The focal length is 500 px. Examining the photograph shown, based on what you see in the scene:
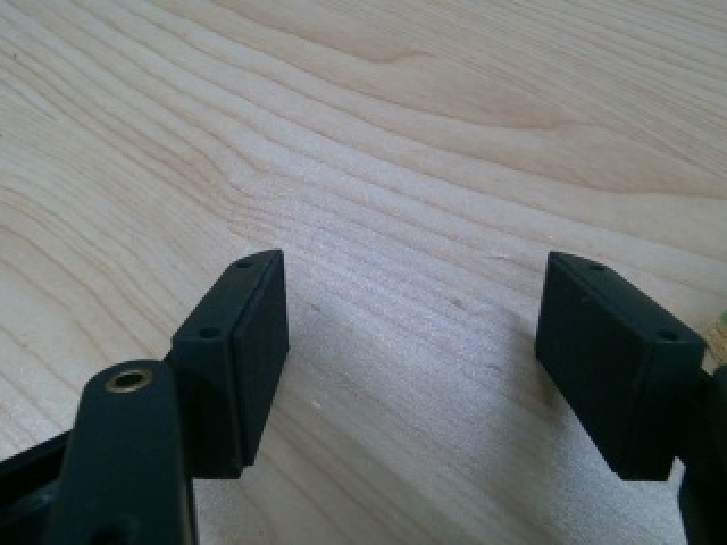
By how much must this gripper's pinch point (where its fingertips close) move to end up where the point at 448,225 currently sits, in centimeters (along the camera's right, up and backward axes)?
(1.0, 1.8, -1.0)

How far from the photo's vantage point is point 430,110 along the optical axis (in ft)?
0.47

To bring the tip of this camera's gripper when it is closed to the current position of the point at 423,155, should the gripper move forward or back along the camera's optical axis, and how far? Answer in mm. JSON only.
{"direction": "forward", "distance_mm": 22}

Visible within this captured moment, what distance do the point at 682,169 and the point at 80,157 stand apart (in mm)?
163

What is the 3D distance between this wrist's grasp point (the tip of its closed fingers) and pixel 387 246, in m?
0.02

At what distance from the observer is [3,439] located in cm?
9.9

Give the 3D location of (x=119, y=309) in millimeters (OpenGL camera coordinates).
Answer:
(-55, -8, -112)

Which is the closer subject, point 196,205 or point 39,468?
point 39,468

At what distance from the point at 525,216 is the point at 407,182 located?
0.03m

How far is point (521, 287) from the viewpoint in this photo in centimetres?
11.4

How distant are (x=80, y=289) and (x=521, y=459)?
103 millimetres

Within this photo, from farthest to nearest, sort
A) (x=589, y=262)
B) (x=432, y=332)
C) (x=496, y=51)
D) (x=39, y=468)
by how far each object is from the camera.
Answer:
1. (x=496, y=51)
2. (x=432, y=332)
3. (x=589, y=262)
4. (x=39, y=468)

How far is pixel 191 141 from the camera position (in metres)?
0.14

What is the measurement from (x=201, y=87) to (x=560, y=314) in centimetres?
12.1

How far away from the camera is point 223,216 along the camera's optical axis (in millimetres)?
124

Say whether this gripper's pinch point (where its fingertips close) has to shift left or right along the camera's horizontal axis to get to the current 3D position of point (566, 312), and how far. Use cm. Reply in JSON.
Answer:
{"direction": "right", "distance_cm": 2.3}

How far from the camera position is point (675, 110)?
0.14 metres

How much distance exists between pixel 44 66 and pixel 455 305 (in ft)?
0.47

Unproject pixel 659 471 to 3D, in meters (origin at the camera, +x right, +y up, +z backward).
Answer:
(0.043, -0.029, -0.071)

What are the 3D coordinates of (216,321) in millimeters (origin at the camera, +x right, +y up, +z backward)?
(-20, -7, -69)

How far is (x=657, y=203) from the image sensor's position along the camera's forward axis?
0.412 ft

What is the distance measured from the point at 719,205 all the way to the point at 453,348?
82 mm

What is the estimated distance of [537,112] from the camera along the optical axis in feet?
0.47

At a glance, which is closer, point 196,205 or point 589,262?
point 589,262

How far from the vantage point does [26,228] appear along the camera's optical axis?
124 millimetres

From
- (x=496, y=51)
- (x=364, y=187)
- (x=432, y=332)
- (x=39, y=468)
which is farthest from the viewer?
(x=496, y=51)

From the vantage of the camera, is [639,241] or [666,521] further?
[639,241]
